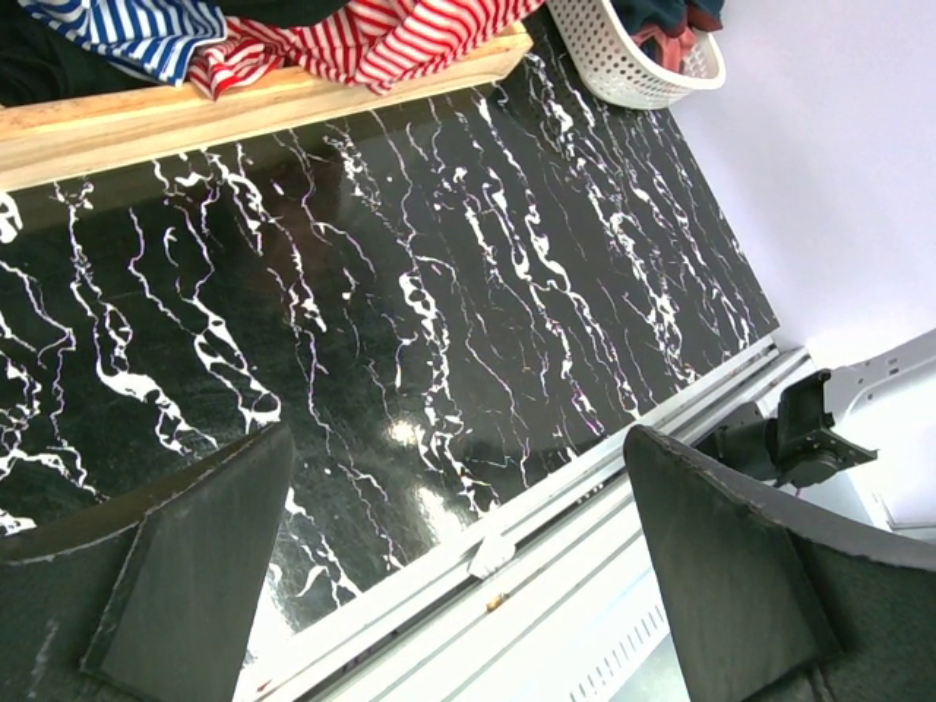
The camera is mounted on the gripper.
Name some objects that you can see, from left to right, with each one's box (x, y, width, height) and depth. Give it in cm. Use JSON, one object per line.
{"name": "dark folded cloth", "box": [0, 0, 152, 107], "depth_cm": 32.9}
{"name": "wooden tray", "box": [0, 23, 532, 169], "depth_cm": 31.6}
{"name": "red striped cloth", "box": [189, 0, 355, 98], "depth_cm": 35.5}
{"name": "white plastic basket", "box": [547, 0, 178, 110], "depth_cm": 67.7}

